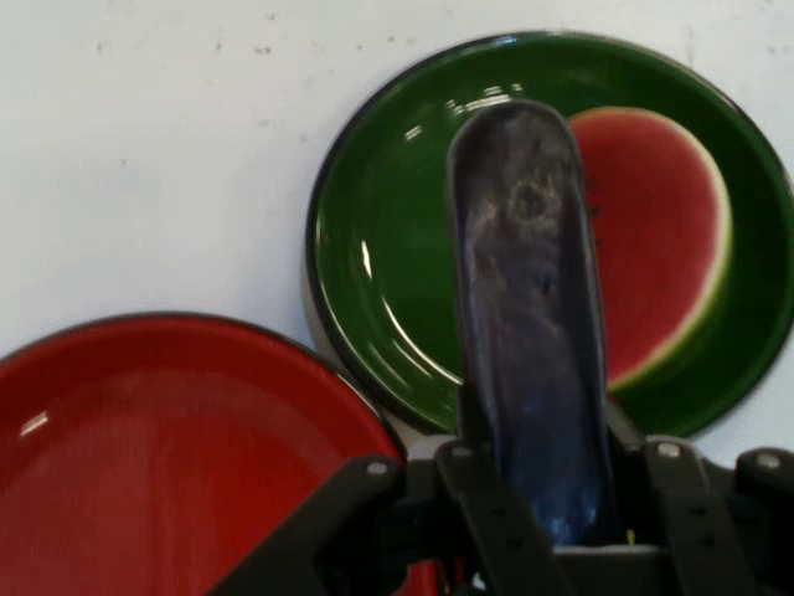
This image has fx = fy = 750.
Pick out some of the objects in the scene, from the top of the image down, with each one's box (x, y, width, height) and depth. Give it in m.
- green plate: [306, 34, 488, 401]; 0.363 m
- watermelon slice: [571, 108, 161, 284]; 0.327 m
- red plate: [0, 315, 401, 280]; 0.334 m

